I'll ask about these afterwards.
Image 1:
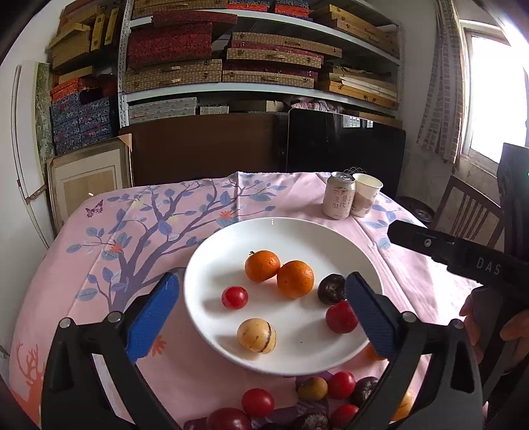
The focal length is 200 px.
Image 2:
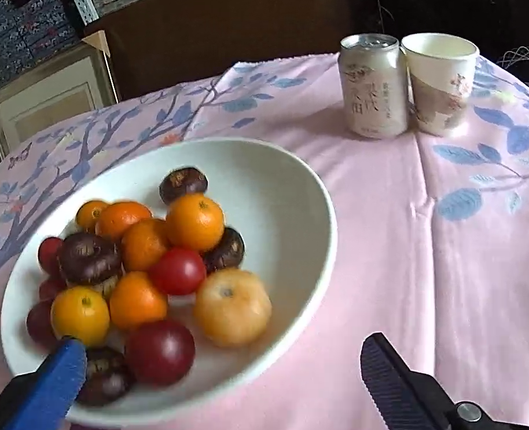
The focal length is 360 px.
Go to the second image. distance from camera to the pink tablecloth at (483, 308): 17 cm
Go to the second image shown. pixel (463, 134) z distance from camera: 30 cm
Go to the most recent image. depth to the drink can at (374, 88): 29 cm
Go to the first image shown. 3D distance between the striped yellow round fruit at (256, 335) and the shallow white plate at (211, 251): 15 cm
